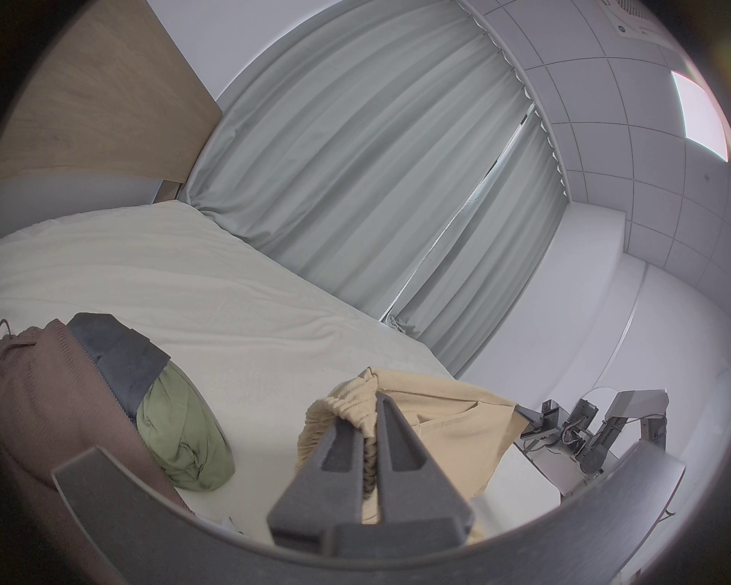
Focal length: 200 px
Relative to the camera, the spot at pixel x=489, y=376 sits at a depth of 1803 millimeters.
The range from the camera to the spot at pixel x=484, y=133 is 1042 millimeters.
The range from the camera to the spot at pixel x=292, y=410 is 305 millimeters.
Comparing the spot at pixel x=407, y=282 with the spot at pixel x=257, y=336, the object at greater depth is the spot at pixel x=407, y=282.
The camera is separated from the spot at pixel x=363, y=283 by 1257 millimeters.
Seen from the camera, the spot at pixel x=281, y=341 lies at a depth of 458 millimeters.
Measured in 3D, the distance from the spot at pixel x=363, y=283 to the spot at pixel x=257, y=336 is 892 millimeters.
